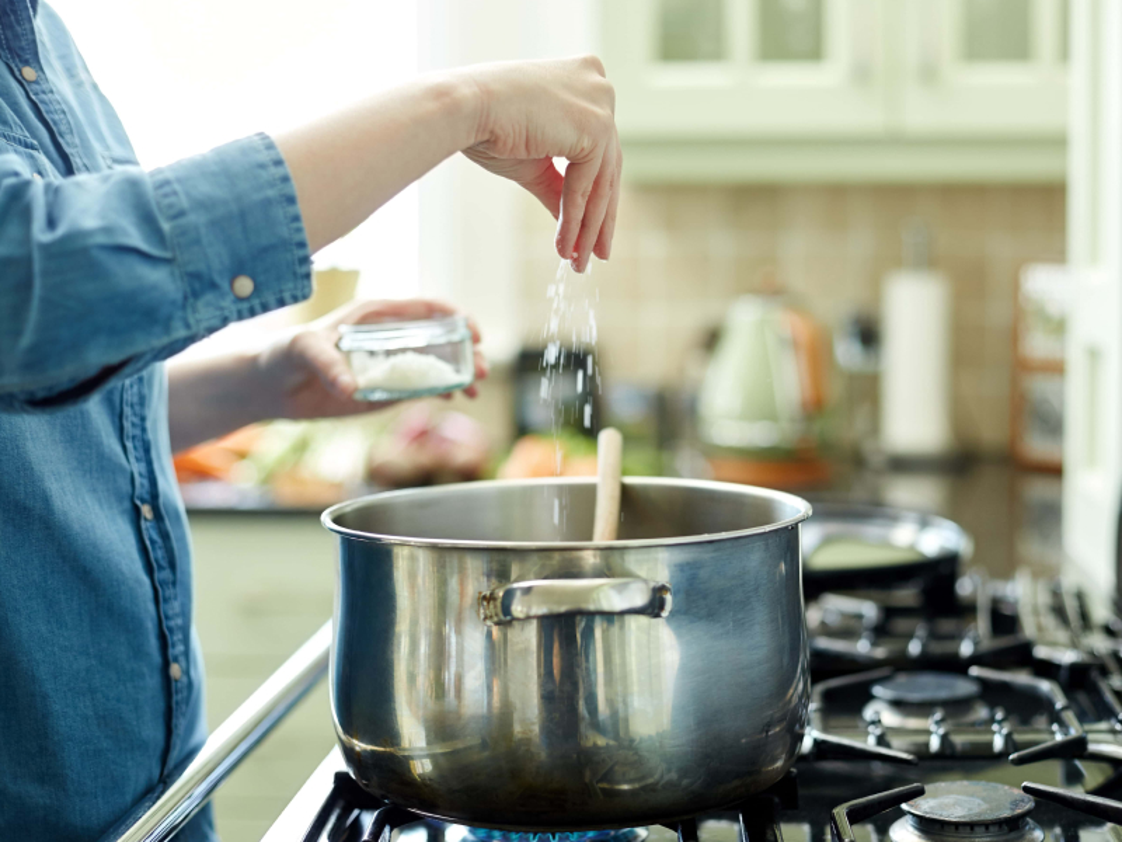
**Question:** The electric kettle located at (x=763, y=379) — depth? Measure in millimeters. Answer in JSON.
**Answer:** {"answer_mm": 2116}

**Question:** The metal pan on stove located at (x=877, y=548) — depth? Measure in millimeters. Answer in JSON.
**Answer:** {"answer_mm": 1345}

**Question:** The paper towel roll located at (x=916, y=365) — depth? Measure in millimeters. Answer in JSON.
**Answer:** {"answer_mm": 2319}

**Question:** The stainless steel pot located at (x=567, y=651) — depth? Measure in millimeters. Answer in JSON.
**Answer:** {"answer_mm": 860}

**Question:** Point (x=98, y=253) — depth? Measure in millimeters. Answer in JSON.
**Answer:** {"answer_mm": 814}

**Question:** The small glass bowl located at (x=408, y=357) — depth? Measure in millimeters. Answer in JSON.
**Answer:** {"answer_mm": 1134}

